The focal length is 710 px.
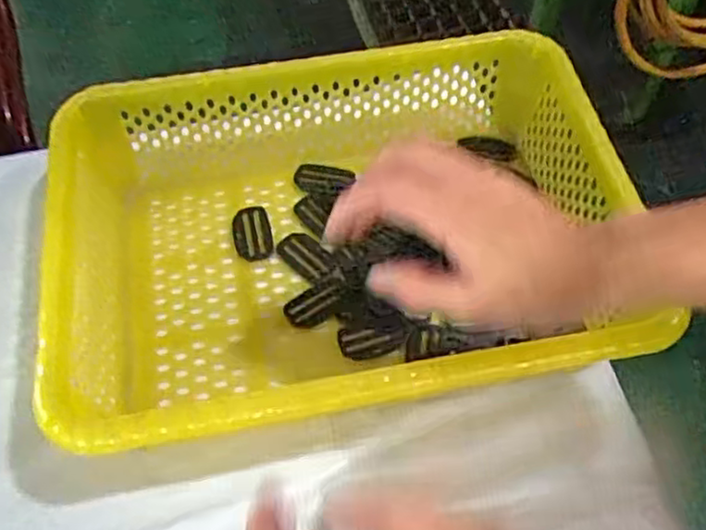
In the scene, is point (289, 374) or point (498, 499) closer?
point (498, 499)

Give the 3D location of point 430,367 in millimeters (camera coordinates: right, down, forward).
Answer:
(41, 54, 369)

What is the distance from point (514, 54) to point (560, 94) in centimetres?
4.7

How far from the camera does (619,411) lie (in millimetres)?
448

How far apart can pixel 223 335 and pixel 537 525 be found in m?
0.228

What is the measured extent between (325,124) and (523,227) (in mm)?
248

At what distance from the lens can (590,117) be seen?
1.517 feet

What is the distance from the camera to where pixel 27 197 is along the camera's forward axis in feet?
1.731

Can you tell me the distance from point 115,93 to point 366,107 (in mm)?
179

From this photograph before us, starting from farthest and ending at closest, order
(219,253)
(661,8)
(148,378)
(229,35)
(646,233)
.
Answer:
(661,8) > (229,35) > (219,253) > (148,378) > (646,233)

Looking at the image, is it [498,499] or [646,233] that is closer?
[646,233]

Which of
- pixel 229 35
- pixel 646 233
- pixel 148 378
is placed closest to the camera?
pixel 646 233

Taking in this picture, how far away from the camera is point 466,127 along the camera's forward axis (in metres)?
0.556

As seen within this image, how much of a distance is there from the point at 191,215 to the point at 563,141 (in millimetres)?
275

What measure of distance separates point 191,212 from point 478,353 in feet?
0.862

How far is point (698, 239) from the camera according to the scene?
0.296 meters

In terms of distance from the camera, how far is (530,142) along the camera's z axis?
533 millimetres

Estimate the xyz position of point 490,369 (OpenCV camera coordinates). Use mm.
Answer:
(72, 55, 371)

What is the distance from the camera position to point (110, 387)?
0.446 metres

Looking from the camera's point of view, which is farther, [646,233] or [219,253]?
[219,253]

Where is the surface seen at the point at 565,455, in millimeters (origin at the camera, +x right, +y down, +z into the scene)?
(129, 115, 428)

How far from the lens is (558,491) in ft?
1.364

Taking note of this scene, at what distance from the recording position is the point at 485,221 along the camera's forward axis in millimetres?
321
